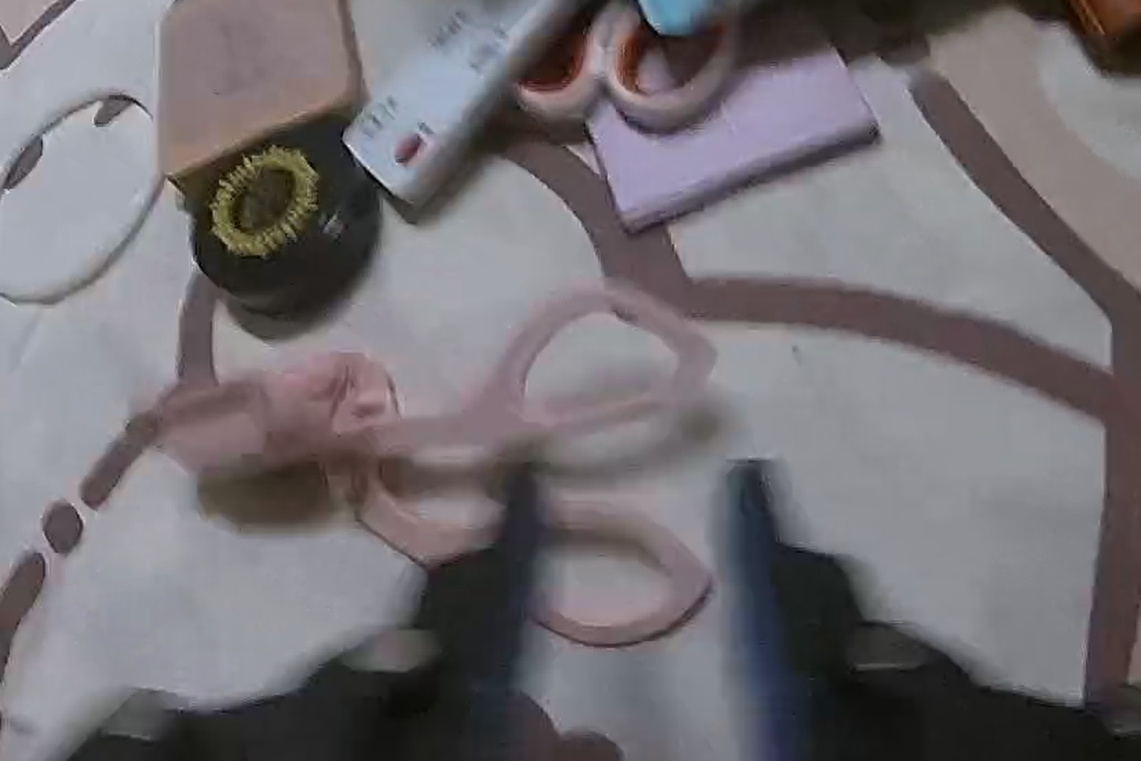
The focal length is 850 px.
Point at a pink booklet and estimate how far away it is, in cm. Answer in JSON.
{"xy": [794, 102], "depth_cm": 19.7}
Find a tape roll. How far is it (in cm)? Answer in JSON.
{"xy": [290, 215], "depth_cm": 19.4}
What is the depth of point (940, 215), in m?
0.182
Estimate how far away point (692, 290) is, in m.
0.186
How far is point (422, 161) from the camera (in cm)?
19.9
